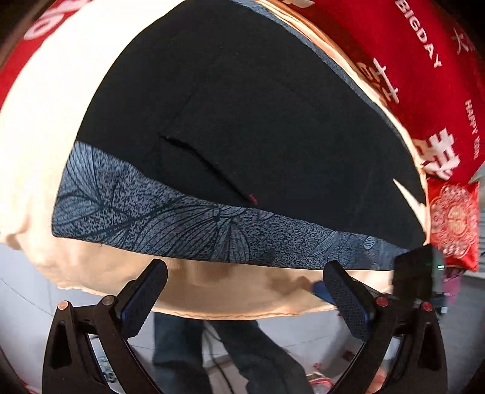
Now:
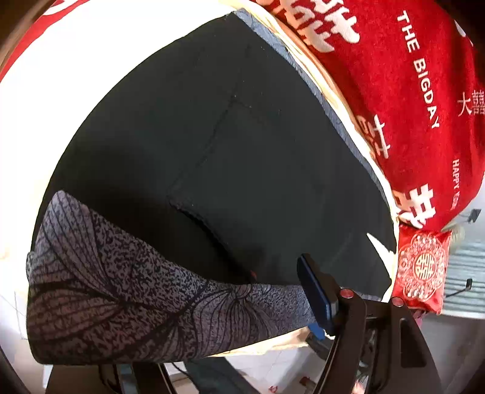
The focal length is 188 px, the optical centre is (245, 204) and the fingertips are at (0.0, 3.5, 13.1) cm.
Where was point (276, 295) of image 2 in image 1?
[276, 226]
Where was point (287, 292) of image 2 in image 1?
[294, 228]
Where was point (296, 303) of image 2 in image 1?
[302, 242]
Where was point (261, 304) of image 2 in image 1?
[250, 230]
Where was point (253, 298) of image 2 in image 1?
[243, 220]
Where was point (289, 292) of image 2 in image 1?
[296, 228]
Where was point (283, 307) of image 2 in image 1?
[281, 241]
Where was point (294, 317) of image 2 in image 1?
[291, 254]
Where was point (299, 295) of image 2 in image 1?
[312, 235]
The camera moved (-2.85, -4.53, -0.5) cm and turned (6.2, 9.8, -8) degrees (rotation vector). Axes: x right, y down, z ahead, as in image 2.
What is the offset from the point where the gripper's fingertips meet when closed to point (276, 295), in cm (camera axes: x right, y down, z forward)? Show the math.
Same point in image 1: (276, 226)
Lens distortion: too large to triangulate
Depth by eye ≈ 14.3 cm
Right of the camera ≈ 2.6 cm
Down from the camera ≈ 7.6 cm
From the fingertips = (right, down, depth) − fingertips = (2.6, 7.6, 14.3) − (0.0, 3.5, 13.1) = (2.6, 4.1, 1.2) cm
Would closing now pinch that exact spot? no
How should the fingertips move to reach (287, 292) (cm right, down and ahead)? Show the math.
Same point in image 1: (294, 228)
Lens distortion: too large to triangulate
Depth by eye ≈ 15.2 cm
Right of the camera ≈ 3.8 cm
Down from the camera ≈ 8.0 cm
From the fingertips = (right, down, depth) − fingertips = (3.8, 8.0, 15.2) − (0.0, 3.5, 13.1) = (3.8, 4.5, 2.1) cm
Would closing now pinch that exact spot? no
